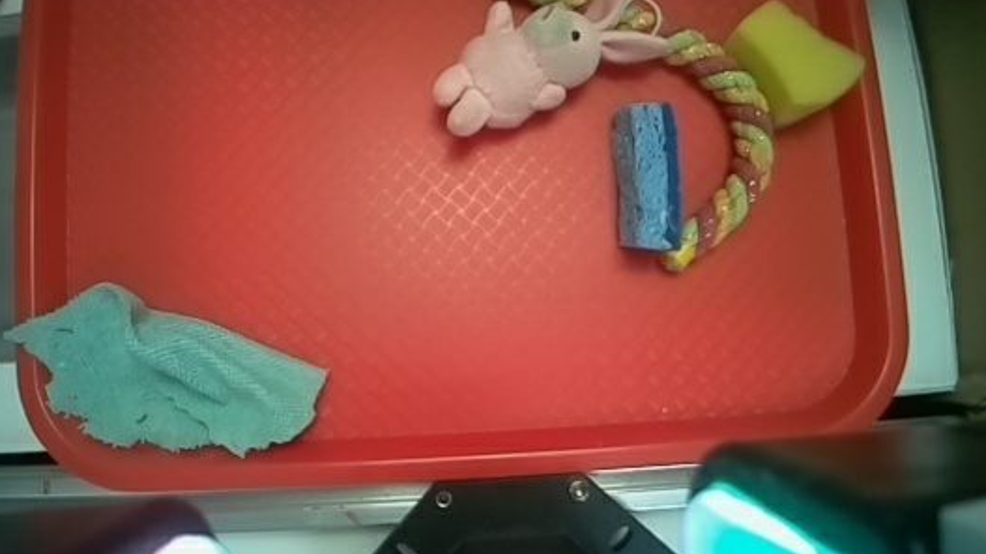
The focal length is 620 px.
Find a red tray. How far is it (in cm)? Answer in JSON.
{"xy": [459, 347], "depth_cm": 28.8}
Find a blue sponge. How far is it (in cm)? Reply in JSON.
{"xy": [648, 174], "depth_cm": 26.7}
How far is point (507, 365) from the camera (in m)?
0.287
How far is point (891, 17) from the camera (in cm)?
30.1
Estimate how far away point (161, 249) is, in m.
0.291
